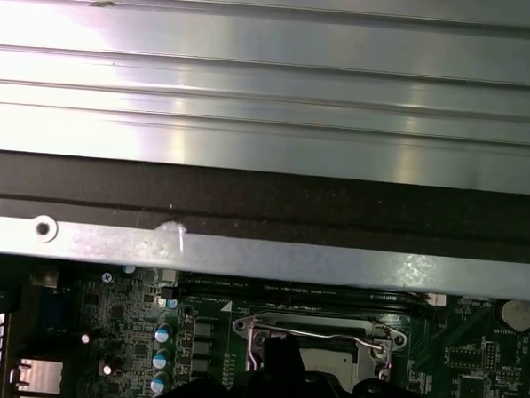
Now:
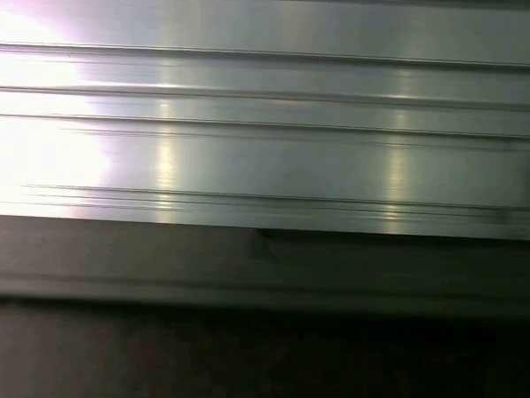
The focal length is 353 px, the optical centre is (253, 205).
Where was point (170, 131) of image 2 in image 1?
[259, 131]
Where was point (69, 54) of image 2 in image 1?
[178, 63]
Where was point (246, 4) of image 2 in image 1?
[327, 28]
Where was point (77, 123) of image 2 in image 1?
[181, 120]
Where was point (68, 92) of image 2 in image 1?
[175, 95]
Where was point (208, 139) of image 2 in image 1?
[290, 138]
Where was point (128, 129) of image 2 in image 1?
[224, 127]
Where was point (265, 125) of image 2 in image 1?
[339, 129]
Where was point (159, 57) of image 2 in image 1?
[253, 69]
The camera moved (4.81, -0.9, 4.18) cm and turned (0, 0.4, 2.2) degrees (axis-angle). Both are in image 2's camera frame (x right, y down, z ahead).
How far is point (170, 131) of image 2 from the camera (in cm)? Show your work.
Same point in image 1: (259, 131)
Lens distortion: small
With the camera's turn undone = (259, 131) rotated by (0, -0.4, -2.2) degrees = (254, 131)
Disparity in x = 254 - 170 = 84 px
Pixels from centre = 254 - 253 = 1 px
Depth = (focal length * move right - pixels from centre * move ahead) / disparity = (353 * 4.81 - 1 * 4.18) / 84 = (1697.93 - 4.18) / 84 = 1693.75 / 84 = 20.2 cm
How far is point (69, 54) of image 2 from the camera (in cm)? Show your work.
Same point in image 1: (178, 63)
Lens distortion: small
With the camera's turn undone = (178, 63) rotated by (0, -0.4, -2.2) degrees = (170, 66)
Disparity in x = 170 - 69 = 101 px
Pixels from centre = 170 - 253 = -83 px
Depth = (focal length * move right - pixels from centre * move ahead) / disparity = (353 * 4.81 - (-83) * 4.18) / 101 = (1697.93 - (-346.94)) / 101 = 2044.87 / 101 = 20.2 cm
